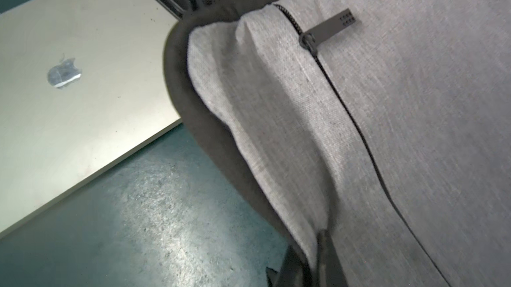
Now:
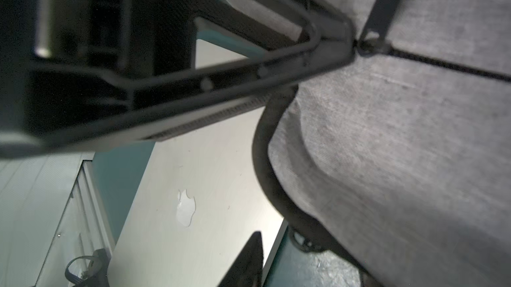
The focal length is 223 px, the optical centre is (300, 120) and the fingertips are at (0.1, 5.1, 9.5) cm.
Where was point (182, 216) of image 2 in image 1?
[55, 76]
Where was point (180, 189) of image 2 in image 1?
[65, 54]
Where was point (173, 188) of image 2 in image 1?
[56, 48]
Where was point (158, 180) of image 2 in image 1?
[36, 27]
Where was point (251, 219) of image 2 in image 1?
[137, 115]
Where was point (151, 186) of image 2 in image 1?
[25, 27]
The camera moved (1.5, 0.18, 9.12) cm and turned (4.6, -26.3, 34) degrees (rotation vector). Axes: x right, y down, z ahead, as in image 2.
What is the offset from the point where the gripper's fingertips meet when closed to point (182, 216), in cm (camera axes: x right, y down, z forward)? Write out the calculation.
Same point in image 1: (55, 76)
Lens distortion: small
With the camera's turn undone = (55, 76) rotated by (-4.6, 26.3, -34) degrees = (224, 184)
Shift in x = 224 − 182 = 42 px
Pixels from centre = 224 − 300 = -76 px
Depth = (focal length × move right − pixels from centre × move ahead) ÷ shift = (223 × 1.5 − (-76) × 9.12) ÷ 42 = (334.5 − (-693.12)) ÷ 42 = 1027.62 ÷ 42 = 24.5 cm
Right of the camera ≈ -13.1 cm
Down from the camera ≈ 9.8 cm
From the fingertips = (right, down, depth) − fingertips = (-13.1, 9.8, 24.5) − (0.1, 5.1, 9.5) = (-13.2, 4.7, 15.0) cm
Is that point where the fingertips would close? no
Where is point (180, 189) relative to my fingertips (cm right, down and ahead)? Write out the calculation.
Same point in image 1: (65, 54)
Lens distortion: small
With the camera's turn undone = (65, 54) rotated by (-4.6, 26.3, -34) degrees = (221, 166)
Shift in x = 221 − 180 = 41 px
Pixels from centre = 221 − 300 = -79 px
Depth = (focal length × move right − pixels from centre × move ahead) ÷ shift = (223 × 1.5 − (-79) × 9.12) ÷ 41 = (334.5 − (-720.48)) ÷ 41 = 1054.98 ÷ 41 = 25.7 cm
Right of the camera ≈ -14.0 cm
Down from the camera ≈ 7.4 cm
From the fingertips = (right, down, depth) − fingertips = (-14.0, 7.4, 25.7) − (0.1, 5.1, 9.5) = (-14.1, 2.3, 16.2) cm
Is that point where the fingertips would close? no
